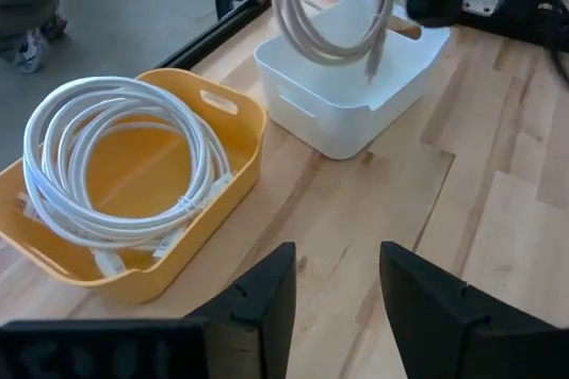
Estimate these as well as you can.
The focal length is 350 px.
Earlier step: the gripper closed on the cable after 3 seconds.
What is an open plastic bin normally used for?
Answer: It is used for holding and organising loose items.
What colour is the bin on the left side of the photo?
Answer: The bin on the left is yellow-orange.
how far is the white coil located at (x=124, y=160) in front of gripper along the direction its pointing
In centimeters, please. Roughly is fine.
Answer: About 24 cm
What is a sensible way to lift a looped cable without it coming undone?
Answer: Grip all the loops together
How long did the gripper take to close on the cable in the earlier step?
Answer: 3 seconds
